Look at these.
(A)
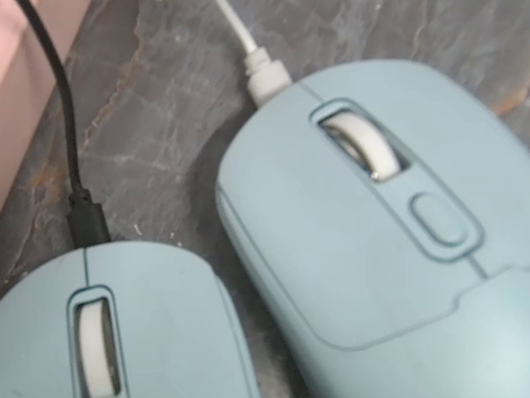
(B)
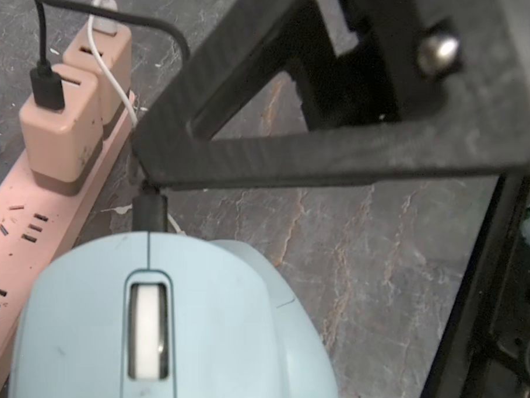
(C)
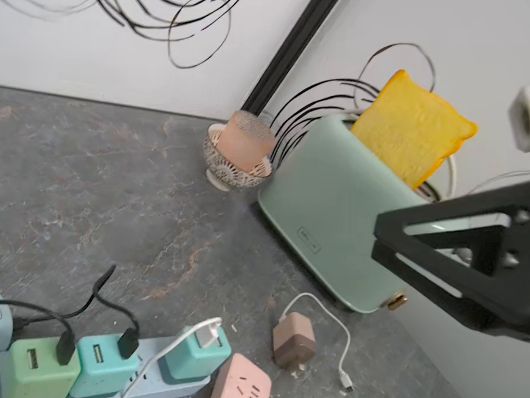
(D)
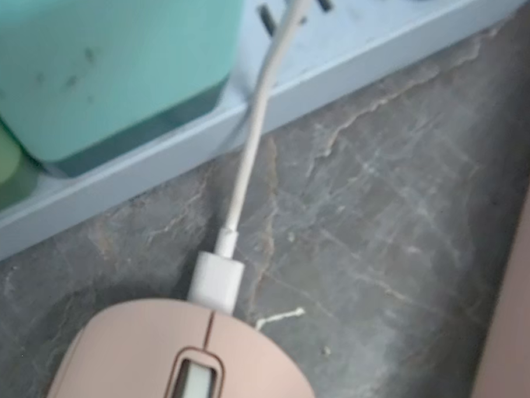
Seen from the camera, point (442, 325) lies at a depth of 11.7 cm.
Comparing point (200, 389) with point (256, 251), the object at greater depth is point (256, 251).
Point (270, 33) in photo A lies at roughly 12.3 cm from the camera.
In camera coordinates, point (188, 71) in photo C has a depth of 71.7 cm.
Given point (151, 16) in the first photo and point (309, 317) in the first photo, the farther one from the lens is point (151, 16) in the first photo.
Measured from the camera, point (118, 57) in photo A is 11.2 cm away.
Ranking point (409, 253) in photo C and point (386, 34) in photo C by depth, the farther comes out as point (386, 34) in photo C.
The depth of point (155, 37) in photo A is 11.6 cm.
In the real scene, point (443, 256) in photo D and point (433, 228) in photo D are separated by 0.7 cm, point to point.
